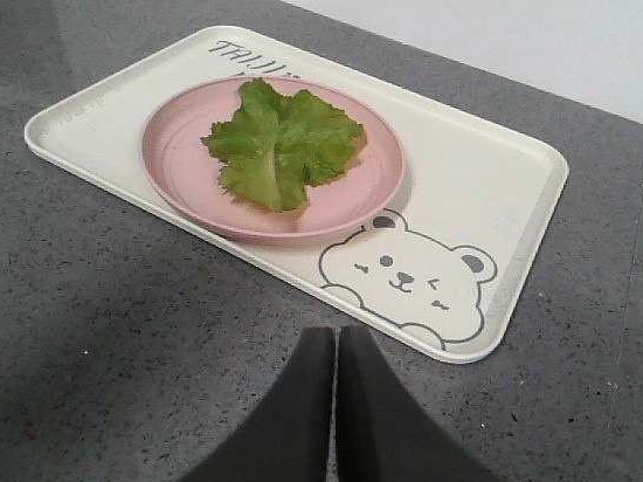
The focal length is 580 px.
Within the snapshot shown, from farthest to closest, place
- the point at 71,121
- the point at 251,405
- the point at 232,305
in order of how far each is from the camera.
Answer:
the point at 71,121, the point at 232,305, the point at 251,405

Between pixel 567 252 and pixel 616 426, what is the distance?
0.142 m

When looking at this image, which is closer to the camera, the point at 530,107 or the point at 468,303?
the point at 468,303

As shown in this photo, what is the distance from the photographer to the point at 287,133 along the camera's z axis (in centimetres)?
45.0

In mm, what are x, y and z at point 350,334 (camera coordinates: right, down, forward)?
(5, 18, 111)

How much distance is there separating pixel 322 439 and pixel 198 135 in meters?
0.418

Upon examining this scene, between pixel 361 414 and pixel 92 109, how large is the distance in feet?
1.538

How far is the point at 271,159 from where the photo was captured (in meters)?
0.414

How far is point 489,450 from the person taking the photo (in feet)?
1.020

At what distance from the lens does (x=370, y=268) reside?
39.5cm

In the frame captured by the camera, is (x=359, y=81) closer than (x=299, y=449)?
No

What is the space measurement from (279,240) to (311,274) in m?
0.031

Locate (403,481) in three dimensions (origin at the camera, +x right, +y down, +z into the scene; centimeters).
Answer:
(0.9, 2.7, 6.7)

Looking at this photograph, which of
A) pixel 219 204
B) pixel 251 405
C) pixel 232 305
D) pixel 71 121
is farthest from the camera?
pixel 71 121

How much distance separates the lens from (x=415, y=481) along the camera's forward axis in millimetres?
67

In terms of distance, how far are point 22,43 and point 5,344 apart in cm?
35.4

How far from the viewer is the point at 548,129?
1.833 feet

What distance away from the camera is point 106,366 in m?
0.322

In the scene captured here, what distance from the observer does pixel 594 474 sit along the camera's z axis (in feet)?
1.009

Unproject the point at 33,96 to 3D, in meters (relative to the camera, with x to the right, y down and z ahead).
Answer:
(-0.243, -0.122, 0.495)

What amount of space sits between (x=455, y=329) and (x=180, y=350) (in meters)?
0.167

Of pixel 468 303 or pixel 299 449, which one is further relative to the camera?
pixel 468 303

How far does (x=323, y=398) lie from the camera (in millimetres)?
89
